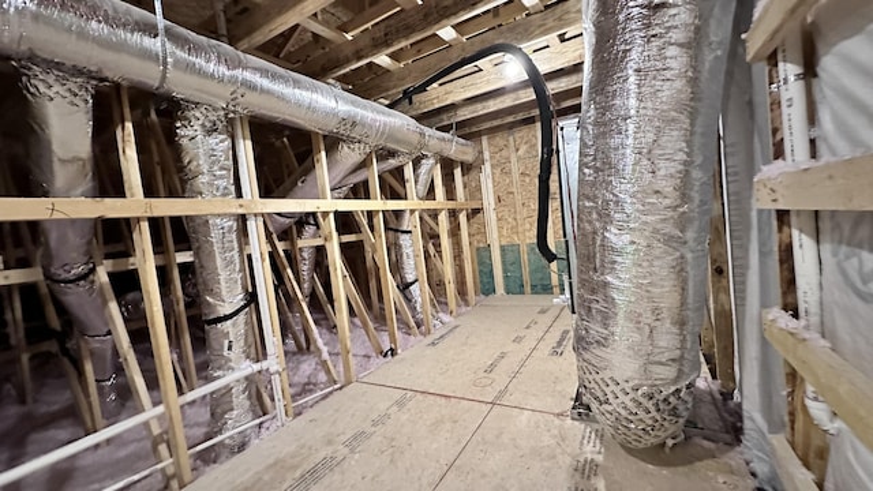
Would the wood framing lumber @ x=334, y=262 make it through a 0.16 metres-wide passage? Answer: Yep.
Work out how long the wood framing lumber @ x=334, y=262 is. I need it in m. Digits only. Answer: 1.7
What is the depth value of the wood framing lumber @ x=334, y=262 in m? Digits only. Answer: 2.9
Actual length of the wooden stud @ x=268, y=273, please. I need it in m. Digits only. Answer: 1.7
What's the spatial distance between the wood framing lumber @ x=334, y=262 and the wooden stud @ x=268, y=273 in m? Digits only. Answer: 0.5
